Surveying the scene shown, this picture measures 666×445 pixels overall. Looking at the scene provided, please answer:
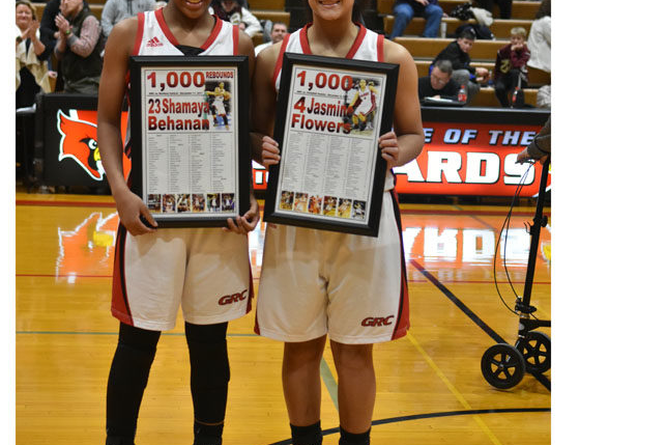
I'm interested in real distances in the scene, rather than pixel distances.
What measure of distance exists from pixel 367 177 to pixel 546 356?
94.5 inches

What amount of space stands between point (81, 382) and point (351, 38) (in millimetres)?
2377

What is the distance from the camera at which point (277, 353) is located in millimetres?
5241

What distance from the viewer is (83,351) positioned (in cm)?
508

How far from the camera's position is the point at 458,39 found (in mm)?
11718

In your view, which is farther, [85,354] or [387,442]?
[85,354]

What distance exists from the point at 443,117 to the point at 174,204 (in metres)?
6.92

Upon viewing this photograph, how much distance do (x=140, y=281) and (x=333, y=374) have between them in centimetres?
200

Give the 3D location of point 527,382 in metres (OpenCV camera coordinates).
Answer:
(1.00, 0.82, 5.01)

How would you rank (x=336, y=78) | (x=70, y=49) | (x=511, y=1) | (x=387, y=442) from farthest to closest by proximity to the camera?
(x=511, y=1) → (x=70, y=49) → (x=387, y=442) → (x=336, y=78)

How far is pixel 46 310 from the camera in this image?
5774 mm

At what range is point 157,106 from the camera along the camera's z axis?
306 centimetres

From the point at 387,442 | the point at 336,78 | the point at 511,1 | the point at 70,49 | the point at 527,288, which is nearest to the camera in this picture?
the point at 336,78

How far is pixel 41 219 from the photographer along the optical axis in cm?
843

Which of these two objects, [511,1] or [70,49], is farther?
[511,1]

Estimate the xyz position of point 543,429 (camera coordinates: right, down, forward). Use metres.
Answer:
(0.94, 0.93, 4.37)

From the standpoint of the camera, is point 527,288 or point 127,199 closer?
point 127,199

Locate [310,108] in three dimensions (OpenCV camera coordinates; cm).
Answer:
(-7, -36, 307)

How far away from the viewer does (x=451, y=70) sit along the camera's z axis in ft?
34.0

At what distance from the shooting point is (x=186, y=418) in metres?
4.25

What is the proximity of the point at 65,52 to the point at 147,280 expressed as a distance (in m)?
7.23

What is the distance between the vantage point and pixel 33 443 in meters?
3.90

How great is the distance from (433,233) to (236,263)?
552cm
